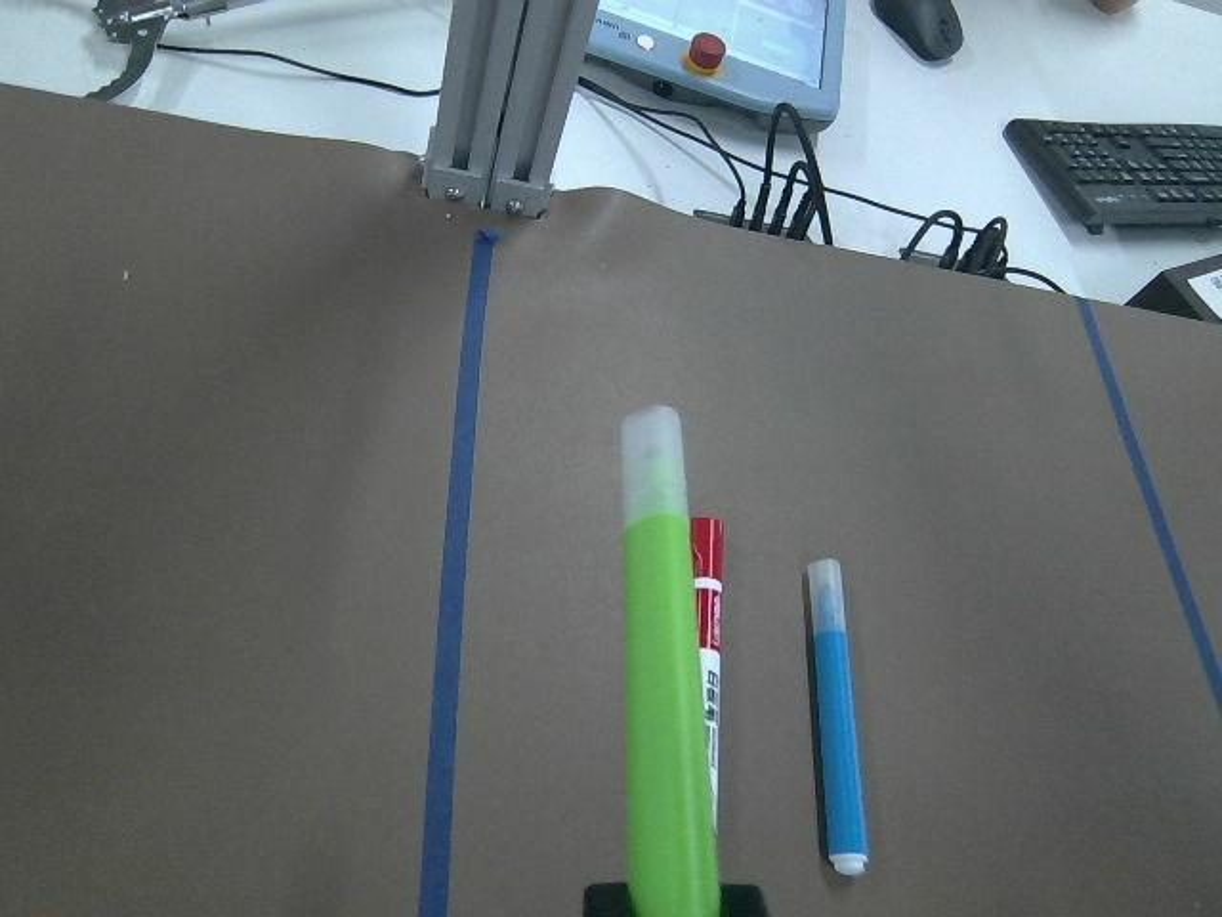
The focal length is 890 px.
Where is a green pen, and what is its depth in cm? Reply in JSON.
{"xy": [673, 841], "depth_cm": 13.8}
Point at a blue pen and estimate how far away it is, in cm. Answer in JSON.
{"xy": [833, 677], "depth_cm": 39.0}
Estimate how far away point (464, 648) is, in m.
0.364
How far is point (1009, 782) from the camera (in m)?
0.399
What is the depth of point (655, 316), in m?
0.485
